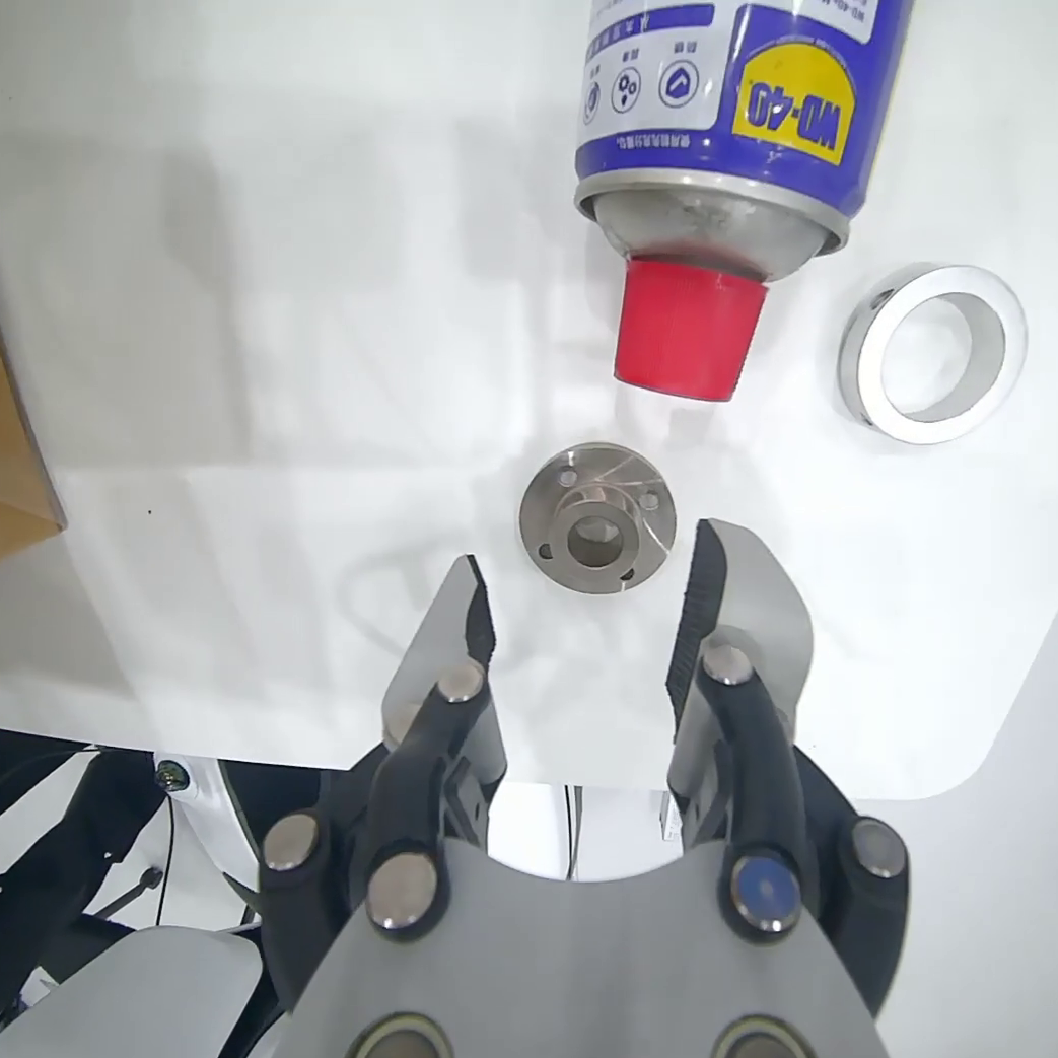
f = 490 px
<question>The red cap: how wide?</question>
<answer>I'd estimate 3.2 cm.</answer>
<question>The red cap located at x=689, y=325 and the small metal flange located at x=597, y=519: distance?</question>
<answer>I get 8.0 cm.</answer>
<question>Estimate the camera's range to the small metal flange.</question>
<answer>Somewhere near 17.7 cm.</answer>
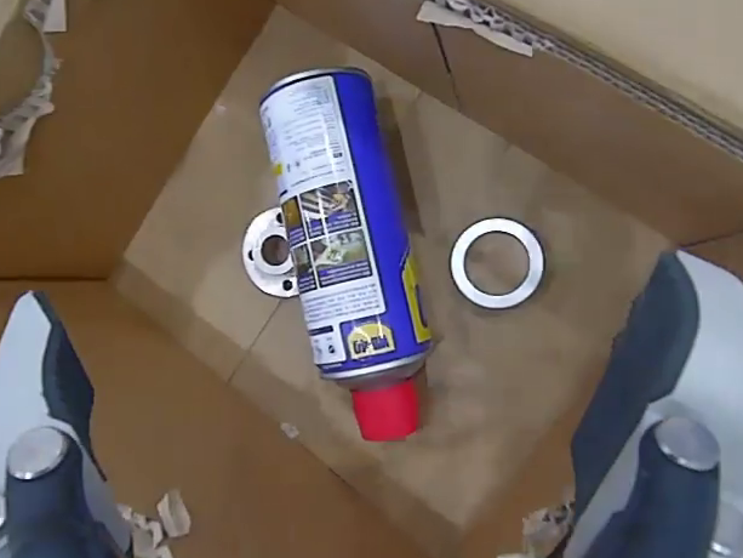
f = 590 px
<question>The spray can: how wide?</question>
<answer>I'd estimate 5.8 cm.</answer>
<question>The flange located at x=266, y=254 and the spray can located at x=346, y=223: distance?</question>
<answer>I get 9.7 cm.</answer>
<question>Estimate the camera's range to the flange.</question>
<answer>Somewhere near 37.1 cm.</answer>
